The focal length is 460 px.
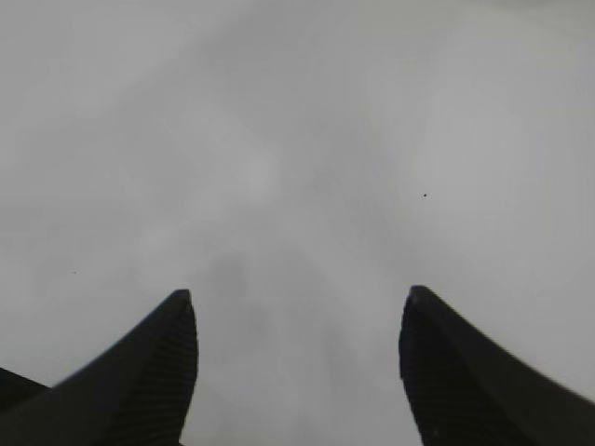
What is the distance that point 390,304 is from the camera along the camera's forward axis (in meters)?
0.276

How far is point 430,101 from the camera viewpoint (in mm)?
264

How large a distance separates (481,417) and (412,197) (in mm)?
203

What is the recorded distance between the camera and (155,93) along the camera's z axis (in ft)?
0.886

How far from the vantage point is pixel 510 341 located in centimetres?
27.4

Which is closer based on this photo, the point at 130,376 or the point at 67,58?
the point at 130,376

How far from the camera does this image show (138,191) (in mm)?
276

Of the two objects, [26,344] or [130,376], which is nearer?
[130,376]

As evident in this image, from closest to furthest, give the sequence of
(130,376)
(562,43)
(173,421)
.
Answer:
1. (130,376)
2. (173,421)
3. (562,43)

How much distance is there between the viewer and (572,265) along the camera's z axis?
0.880ft

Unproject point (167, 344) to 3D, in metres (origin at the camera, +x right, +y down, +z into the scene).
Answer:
(-0.027, 0.025, 0.096)

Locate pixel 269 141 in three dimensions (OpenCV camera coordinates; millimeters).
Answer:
(-17, -48, 270)

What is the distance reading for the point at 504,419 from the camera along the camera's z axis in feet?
0.220

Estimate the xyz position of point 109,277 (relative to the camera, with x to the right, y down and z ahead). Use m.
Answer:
(-0.114, 0.033, 0.282)

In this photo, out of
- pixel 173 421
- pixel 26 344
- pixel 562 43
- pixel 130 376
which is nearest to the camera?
pixel 130 376

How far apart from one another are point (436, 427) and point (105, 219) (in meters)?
0.236

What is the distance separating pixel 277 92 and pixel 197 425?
209 mm

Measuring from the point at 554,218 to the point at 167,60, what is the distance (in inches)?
9.62

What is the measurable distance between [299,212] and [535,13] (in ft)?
0.580

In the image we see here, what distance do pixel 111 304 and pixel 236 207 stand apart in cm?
9.7

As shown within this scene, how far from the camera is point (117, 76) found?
0.886ft

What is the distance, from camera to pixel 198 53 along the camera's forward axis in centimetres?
26.7
